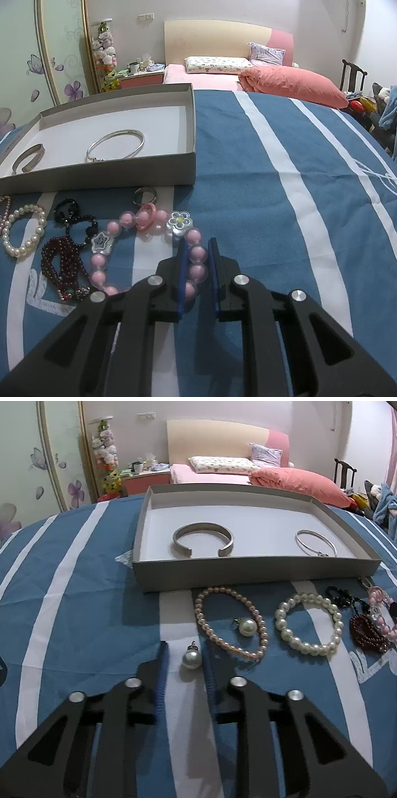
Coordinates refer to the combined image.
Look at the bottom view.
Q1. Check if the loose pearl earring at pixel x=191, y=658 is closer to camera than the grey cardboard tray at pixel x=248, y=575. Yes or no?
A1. Yes.

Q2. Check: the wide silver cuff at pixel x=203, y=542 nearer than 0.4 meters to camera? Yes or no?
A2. Yes.

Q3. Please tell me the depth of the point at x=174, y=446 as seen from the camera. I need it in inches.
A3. Depth: 58.9 inches.

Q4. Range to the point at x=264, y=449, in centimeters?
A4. Depth: 154.0 centimeters.

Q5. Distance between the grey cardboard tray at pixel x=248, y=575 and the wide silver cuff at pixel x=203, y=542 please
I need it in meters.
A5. Looks like 0.075 meters.

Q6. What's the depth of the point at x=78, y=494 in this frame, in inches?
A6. The depth is 50.5 inches.

